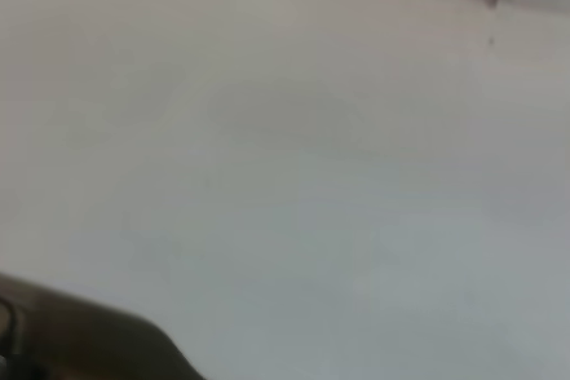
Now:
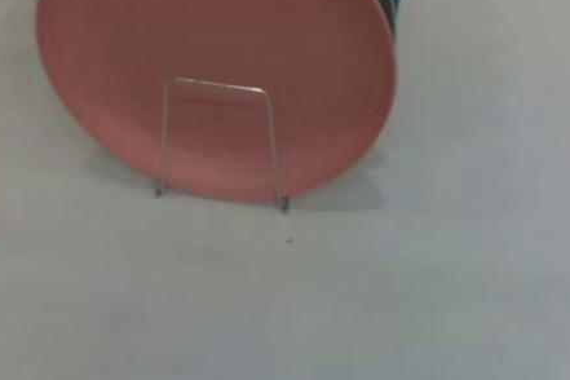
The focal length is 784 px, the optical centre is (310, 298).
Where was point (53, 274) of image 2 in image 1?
[237, 41]
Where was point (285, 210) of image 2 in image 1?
[494, 1]
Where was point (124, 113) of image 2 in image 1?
out of view
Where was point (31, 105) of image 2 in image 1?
out of view
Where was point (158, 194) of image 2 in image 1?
out of view
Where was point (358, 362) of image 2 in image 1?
[537, 192]
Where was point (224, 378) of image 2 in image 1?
[393, 184]
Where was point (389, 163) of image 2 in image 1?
out of view
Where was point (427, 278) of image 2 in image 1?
out of view
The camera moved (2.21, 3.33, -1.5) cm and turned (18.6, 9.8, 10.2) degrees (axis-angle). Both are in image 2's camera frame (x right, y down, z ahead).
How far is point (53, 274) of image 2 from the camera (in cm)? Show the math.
In image 1: (237, 41)
Lens distortion: small
With the camera's turn undone = (237, 41) rotated by (-18.6, -9.8, -10.2) degrees = (83, 328)
Shift in y = 328 - 274 = 54 px
Pixels from centre = 328 - 298 = 30 px
Depth = (focal length * move down - pixels from centre * move ahead) / shift = (784 * 3.33 - 30 * (-1.5)) / 54 = (2610.72 - (-45)) / 54 = 2655.72 / 54 = 49.2 cm
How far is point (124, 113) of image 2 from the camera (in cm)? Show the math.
In image 1: out of view, so can't triangulate
Depth by eye: about 49.9 cm
